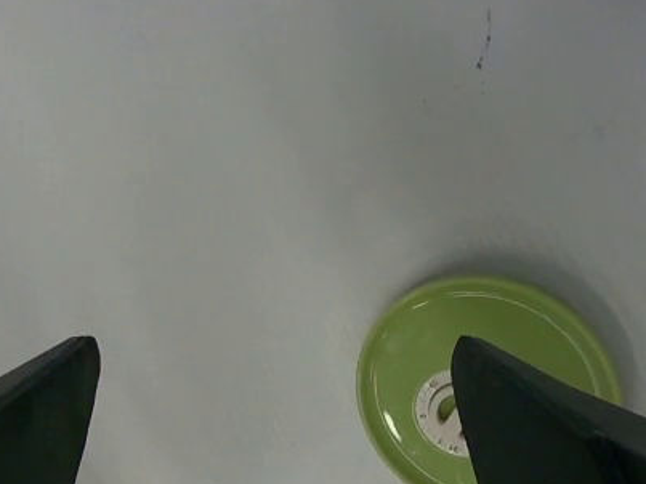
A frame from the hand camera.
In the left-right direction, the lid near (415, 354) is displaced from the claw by 66mm right.
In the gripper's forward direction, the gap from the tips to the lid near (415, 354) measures 77mm.
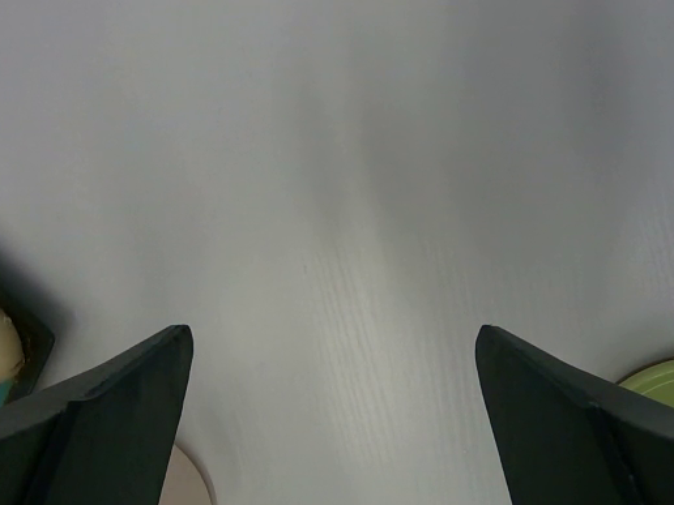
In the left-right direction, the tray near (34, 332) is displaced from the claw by 203mm left.
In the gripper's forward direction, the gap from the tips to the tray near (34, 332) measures 109mm.
